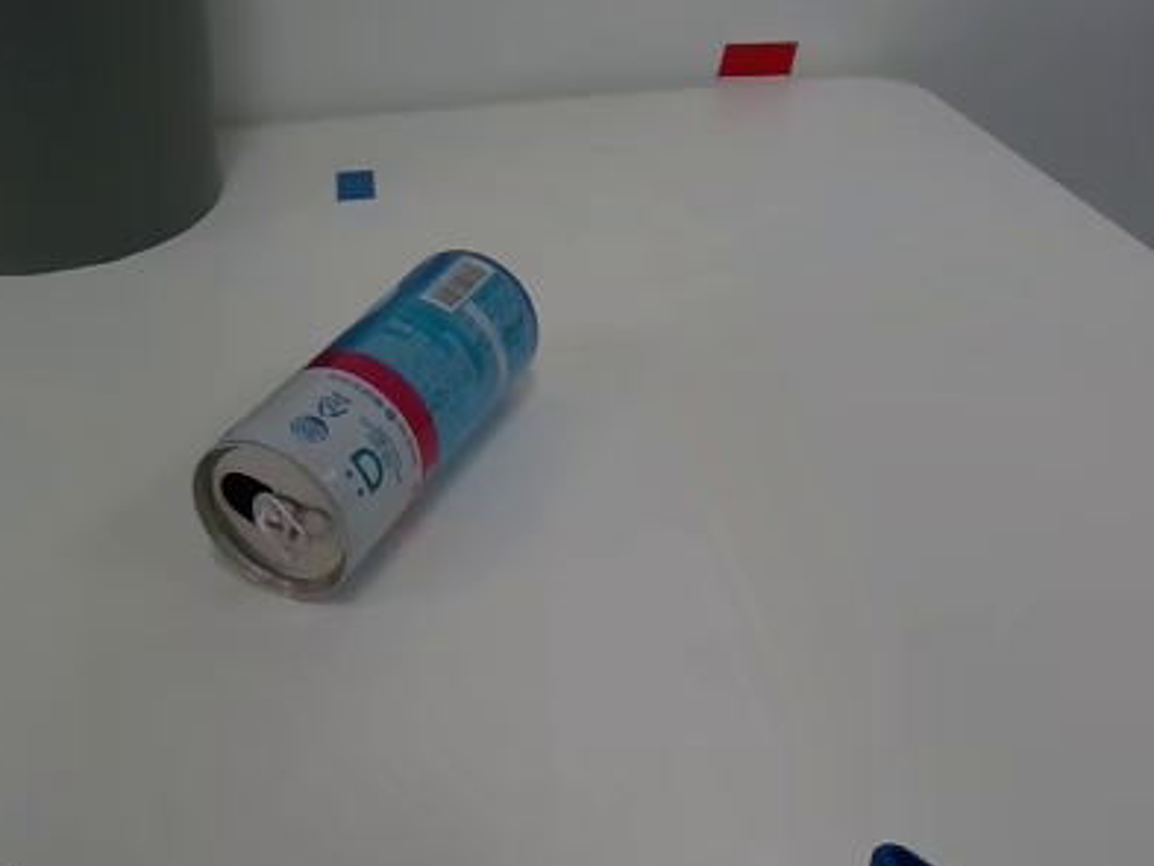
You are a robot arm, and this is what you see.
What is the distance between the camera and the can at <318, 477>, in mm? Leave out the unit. 308
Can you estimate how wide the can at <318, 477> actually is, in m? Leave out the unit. 0.048
